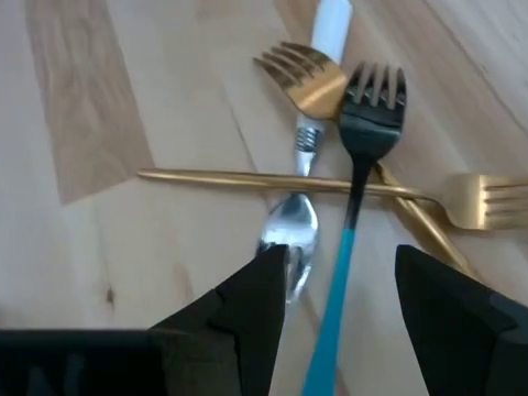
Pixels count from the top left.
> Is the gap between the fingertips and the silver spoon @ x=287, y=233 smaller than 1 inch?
no
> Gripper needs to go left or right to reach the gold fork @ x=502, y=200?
right
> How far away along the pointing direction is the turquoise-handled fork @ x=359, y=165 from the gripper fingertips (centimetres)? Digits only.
5.0
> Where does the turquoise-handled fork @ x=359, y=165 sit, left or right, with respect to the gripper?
right
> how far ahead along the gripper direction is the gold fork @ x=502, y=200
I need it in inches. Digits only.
1.9
